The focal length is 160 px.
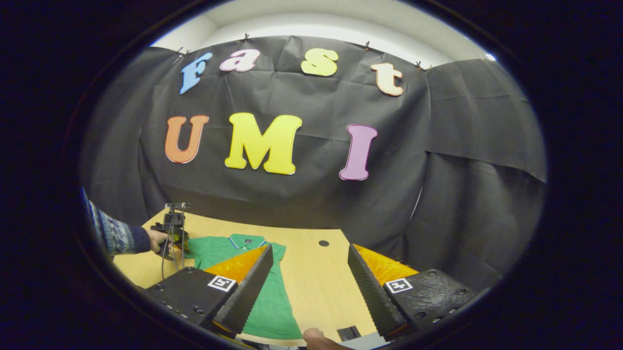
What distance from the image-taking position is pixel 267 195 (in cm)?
75.3

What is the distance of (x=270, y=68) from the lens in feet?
2.053

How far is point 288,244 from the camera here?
68.6 cm

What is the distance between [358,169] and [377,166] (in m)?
0.119

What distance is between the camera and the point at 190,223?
24.46 inches

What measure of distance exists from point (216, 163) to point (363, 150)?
29.60 inches

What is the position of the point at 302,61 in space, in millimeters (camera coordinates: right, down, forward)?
(-57, -741, 631)

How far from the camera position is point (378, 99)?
0.713 meters

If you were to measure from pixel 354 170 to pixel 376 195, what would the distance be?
223mm

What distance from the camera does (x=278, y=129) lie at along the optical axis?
2.294ft

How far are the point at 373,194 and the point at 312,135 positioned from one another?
0.488 m

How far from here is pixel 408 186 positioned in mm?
781

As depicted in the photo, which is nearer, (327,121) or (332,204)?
(327,121)

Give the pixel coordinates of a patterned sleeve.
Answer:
(109,233)

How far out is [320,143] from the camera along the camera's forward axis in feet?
2.411

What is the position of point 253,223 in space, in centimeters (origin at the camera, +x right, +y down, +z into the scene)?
(-33.3, 28.5, 79.7)

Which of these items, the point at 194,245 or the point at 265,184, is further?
the point at 265,184

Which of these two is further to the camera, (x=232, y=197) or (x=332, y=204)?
(x=332, y=204)
